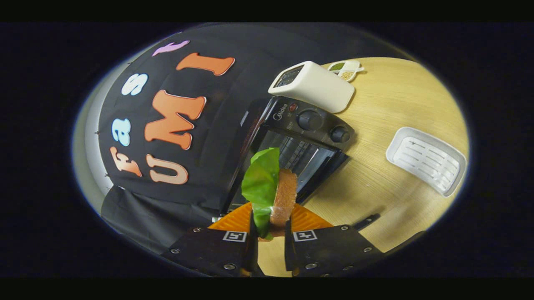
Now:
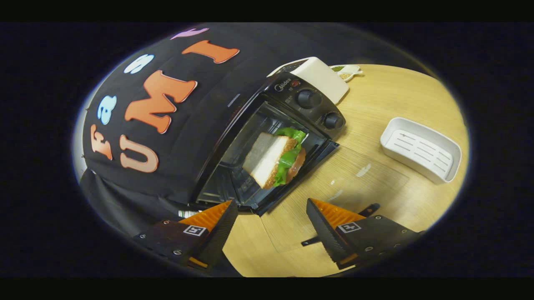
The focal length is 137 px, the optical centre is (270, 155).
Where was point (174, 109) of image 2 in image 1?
[192, 126]
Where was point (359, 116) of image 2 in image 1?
[368, 121]
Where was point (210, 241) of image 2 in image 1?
on the gripper
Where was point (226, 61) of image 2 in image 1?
[226, 72]
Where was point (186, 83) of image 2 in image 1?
[195, 100]
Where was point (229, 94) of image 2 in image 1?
[241, 105]
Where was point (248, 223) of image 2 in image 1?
hidden
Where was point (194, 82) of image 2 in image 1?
[203, 98]
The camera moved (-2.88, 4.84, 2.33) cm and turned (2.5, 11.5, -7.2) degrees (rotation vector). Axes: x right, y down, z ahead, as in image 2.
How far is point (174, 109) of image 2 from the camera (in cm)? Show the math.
Same point in image 1: (192, 126)
Lens distortion: too large to triangulate
Depth by eye ≈ 46.3 cm
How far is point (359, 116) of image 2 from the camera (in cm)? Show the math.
Same point in image 1: (368, 121)
Lens distortion: too large to triangulate
Depth by eye ≈ 24.0 cm
